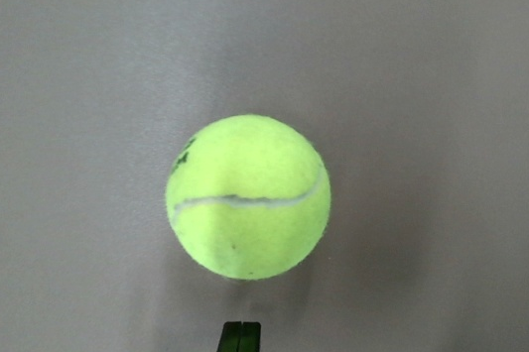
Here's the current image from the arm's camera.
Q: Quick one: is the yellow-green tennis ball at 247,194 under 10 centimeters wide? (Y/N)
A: Y
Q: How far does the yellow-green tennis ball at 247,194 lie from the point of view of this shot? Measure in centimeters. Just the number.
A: 12.7
